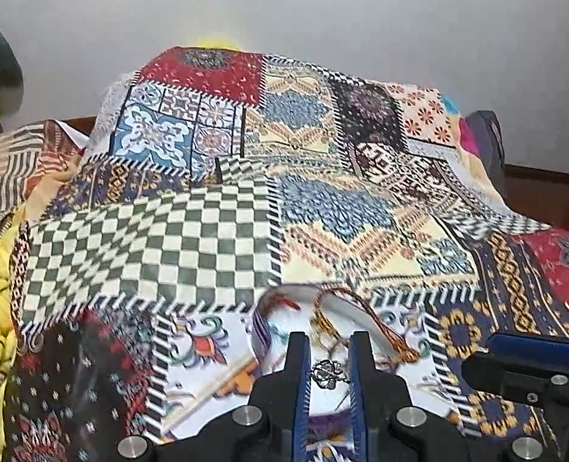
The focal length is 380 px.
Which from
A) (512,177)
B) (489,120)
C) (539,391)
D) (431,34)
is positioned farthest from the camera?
(512,177)

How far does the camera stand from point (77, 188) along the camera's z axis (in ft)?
1.486

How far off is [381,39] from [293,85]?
34.05 inches

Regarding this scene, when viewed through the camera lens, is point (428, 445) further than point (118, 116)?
No

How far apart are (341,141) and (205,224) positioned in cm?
40.5

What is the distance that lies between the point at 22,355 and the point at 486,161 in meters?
1.644

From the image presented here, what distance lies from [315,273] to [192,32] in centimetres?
132.2

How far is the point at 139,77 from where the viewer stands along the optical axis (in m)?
0.617

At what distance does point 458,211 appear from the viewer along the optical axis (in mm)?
534

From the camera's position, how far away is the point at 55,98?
4.367 ft

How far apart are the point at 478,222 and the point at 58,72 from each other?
160.6cm

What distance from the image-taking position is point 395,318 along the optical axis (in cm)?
27.2

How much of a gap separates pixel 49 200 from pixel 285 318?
1.405ft

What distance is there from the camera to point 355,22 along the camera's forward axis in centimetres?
129.6

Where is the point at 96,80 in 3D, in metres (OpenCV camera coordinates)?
(-0.789, -0.621, 1.327)

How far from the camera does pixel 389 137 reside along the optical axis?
27.25 inches

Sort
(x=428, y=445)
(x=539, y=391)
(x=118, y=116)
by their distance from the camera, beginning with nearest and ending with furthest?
1. (x=428, y=445)
2. (x=539, y=391)
3. (x=118, y=116)

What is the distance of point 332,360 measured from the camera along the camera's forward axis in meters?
0.220

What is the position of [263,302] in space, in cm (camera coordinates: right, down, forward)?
(-1.5, 4.7, 24.7)

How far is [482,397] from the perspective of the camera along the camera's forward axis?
22.3cm

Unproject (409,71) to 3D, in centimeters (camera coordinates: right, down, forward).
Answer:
(51.3, -69.2, 144.0)

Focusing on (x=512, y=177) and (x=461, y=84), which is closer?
(x=461, y=84)
